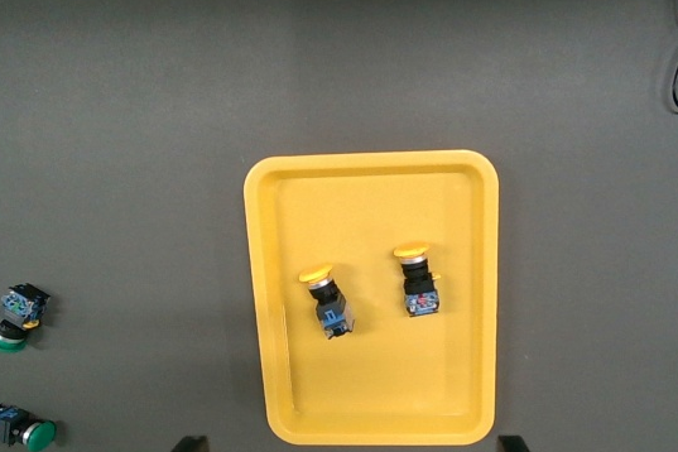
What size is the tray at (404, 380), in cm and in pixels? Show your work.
Real size ≈ 33.4 cm
Edges: (371, 153), (371, 443)
Size in pixels = 443 - 153 = 290 px
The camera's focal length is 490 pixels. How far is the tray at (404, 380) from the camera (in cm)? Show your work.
Distance from the camera = focal length × real size / size in pixels = 490 × 33.4 / 290 = 56.4 cm
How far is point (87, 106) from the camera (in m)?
0.54
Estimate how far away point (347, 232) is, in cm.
54.7
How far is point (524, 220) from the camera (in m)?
0.53
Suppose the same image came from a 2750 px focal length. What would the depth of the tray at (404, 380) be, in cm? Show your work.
Distance from the camera = focal length × real size / size in pixels = 2750 × 33.4 / 290 = 316.7 cm
